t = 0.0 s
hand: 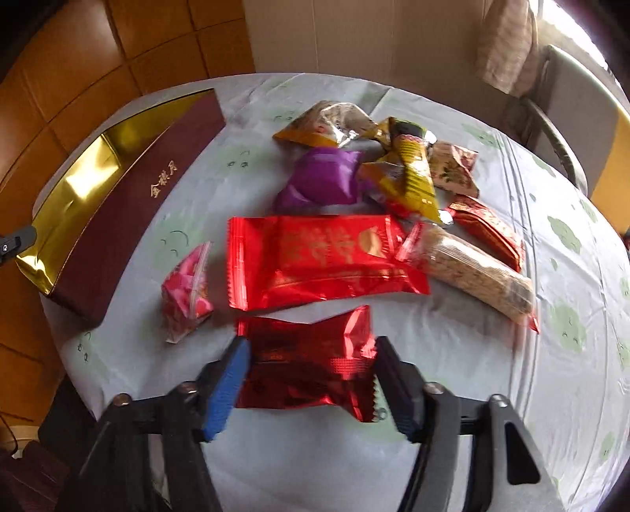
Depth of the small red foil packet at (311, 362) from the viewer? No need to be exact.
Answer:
10 cm
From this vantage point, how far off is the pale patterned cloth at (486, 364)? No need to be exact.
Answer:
11 cm
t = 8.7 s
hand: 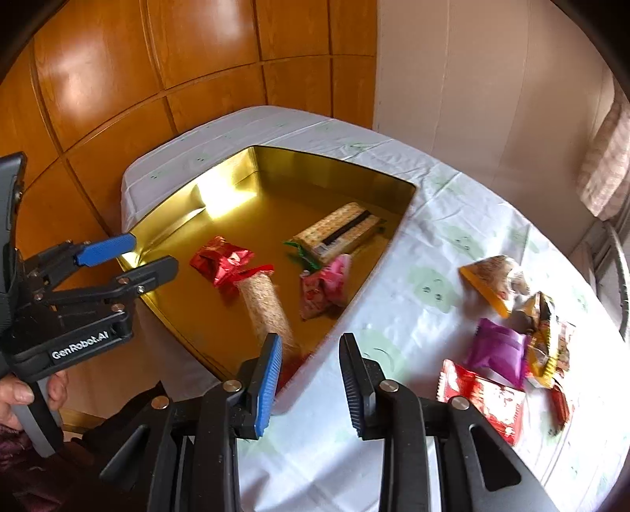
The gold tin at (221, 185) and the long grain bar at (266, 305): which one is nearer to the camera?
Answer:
The long grain bar
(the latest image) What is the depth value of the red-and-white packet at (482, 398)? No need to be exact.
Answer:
14 cm
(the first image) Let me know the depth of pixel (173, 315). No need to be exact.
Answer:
12 cm
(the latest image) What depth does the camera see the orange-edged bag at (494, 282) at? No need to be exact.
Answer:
20 cm
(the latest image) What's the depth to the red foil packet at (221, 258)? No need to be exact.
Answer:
23 cm
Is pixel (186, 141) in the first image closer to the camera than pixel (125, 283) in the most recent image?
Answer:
No
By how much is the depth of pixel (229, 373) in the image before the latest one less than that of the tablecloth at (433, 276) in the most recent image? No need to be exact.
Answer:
15 cm
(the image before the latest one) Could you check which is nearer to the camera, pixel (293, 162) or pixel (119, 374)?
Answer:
Pixel (119, 374)
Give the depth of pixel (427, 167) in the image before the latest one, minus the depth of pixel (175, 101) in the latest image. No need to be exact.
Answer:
-40 cm
